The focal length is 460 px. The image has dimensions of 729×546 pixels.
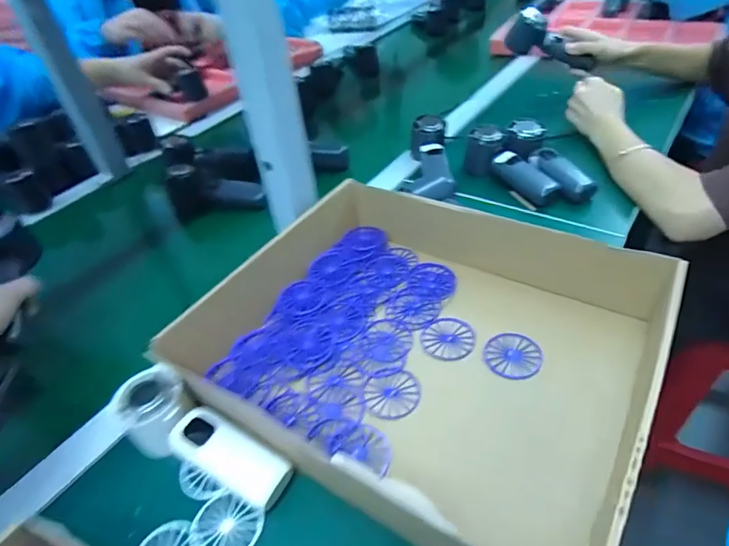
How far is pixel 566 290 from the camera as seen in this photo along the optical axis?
1.876 ft

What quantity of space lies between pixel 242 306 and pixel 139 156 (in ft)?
1.431

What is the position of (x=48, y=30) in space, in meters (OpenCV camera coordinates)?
(-0.447, -0.344, 0.655)

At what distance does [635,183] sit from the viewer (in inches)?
22.61

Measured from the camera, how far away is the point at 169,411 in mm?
371

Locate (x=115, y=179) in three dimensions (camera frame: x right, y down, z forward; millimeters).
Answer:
(-433, -163, 805)

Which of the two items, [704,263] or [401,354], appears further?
[704,263]

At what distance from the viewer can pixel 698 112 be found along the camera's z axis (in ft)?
3.487

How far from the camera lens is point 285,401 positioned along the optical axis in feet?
1.340

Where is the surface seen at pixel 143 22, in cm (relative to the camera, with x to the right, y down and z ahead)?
(-45.3, -51.3, 94.9)

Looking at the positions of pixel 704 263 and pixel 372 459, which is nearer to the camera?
pixel 372 459

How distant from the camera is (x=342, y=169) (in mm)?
698

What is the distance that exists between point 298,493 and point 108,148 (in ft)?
2.251

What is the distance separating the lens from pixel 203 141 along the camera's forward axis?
2.894 feet

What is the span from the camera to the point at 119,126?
775 mm

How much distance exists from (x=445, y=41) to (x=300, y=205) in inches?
36.86

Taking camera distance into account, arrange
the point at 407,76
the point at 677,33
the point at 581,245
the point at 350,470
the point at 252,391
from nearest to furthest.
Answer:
the point at 350,470
the point at 252,391
the point at 581,245
the point at 677,33
the point at 407,76

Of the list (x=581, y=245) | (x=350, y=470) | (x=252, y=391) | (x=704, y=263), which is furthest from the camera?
(x=704, y=263)

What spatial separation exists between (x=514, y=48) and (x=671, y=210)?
1.329 feet

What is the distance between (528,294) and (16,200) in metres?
0.748

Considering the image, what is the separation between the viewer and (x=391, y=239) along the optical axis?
1.969ft

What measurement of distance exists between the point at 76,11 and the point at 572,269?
1.257 m

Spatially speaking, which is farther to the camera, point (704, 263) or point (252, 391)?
point (704, 263)
